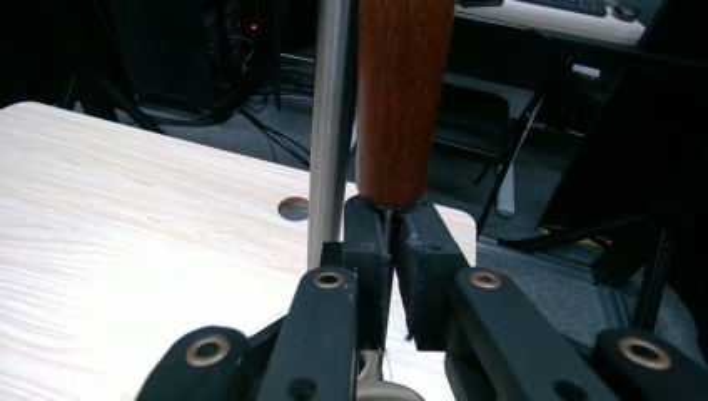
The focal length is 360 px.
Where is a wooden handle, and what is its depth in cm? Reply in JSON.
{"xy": [404, 25], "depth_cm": 7.2}
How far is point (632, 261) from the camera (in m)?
1.189
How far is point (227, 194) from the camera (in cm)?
51.4
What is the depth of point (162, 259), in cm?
41.9
